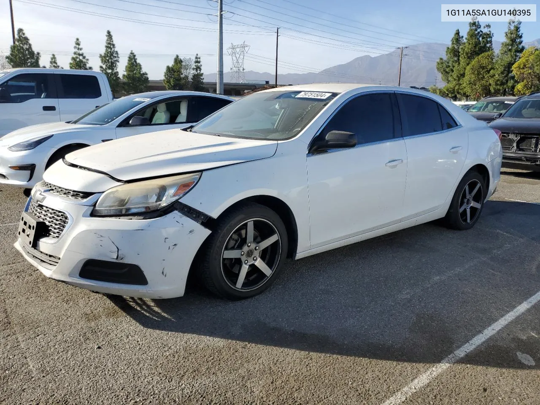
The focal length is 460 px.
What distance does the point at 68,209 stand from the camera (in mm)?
2975

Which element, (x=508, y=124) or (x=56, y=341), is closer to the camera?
(x=56, y=341)

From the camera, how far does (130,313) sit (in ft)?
10.5

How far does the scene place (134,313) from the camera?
3.20m

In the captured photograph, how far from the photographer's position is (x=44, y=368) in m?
2.55

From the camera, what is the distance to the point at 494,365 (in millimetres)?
2721

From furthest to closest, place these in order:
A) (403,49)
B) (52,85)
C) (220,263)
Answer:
1. (403,49)
2. (52,85)
3. (220,263)

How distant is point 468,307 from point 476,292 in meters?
0.33

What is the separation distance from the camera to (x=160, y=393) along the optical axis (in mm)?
2385

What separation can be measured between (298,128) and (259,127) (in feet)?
1.39

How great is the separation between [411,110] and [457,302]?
2.00 metres

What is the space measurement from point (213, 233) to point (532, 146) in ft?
27.1

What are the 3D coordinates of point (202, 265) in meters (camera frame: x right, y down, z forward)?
(-0.46, 0.43, 3.12)

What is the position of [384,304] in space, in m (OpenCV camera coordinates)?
(0.87, 0.77, 3.46)

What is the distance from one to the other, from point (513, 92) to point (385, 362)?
1844 inches

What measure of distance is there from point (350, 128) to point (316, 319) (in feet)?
5.61

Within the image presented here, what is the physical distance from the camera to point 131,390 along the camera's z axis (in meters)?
2.40

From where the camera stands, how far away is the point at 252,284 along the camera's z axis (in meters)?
3.46

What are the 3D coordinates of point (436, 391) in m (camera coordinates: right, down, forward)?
(0.90, 1.02, 2.47)

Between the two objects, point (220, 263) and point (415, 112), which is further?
point (415, 112)

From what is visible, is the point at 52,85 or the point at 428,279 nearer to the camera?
the point at 428,279

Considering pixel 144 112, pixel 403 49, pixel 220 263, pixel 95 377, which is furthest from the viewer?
pixel 403 49

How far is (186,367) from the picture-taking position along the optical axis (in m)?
2.61
